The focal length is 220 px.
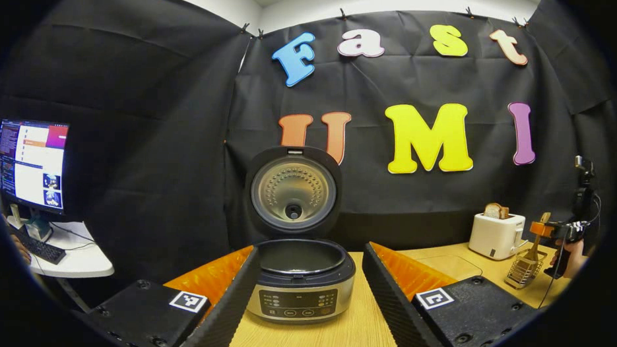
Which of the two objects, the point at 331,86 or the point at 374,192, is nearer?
the point at 374,192

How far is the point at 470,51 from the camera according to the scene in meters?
0.564

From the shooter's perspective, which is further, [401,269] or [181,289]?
[401,269]

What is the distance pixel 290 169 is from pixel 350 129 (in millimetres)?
456

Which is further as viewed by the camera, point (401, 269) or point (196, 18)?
point (196, 18)

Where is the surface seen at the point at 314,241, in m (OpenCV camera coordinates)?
(0.013, 0.181, 0.463)

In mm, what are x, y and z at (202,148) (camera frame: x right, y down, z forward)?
(-483, -120, 855)

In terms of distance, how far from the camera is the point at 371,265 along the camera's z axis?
0.123m

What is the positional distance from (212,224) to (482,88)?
53.68 inches

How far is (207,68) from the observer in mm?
846

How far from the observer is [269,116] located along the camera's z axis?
0.945 metres

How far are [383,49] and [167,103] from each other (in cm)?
101.1

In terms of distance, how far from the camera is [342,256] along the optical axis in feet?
1.189

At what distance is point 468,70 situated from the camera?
23.07 inches

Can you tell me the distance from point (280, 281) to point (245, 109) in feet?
3.011

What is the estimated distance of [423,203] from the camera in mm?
678

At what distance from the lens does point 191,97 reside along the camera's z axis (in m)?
0.801

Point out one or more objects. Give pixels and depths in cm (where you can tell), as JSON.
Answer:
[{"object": "rice cooker", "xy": [299, 281], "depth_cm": 27.4}, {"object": "holder", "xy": [522, 270]}, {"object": "monitor", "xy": [32, 163]}]
